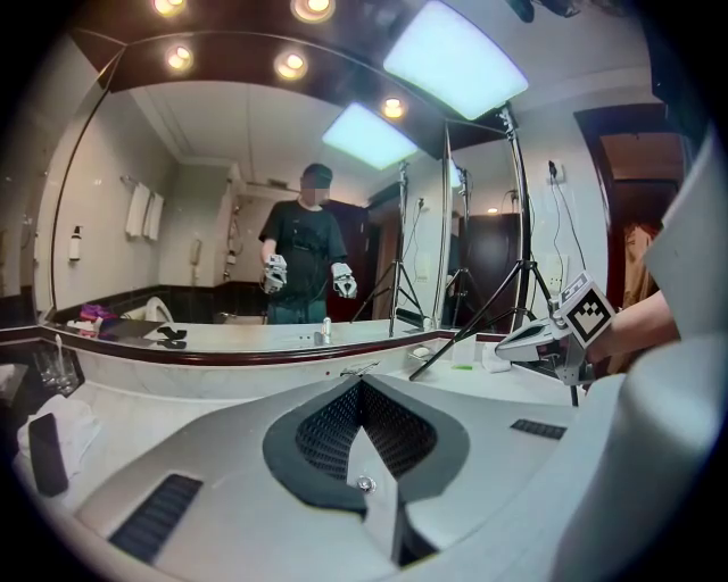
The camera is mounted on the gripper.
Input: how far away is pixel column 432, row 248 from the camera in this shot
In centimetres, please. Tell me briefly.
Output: 101.3cm.
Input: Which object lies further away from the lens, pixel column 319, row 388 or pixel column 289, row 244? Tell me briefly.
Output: I think pixel column 289, row 244.
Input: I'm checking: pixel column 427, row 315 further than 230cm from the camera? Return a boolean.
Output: False
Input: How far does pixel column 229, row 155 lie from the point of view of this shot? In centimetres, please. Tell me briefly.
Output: Around 112.2cm.
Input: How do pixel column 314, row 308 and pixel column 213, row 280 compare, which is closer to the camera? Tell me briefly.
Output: Going with pixel column 314, row 308.
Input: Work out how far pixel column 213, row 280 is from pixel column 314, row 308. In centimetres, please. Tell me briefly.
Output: Around 110.7cm.
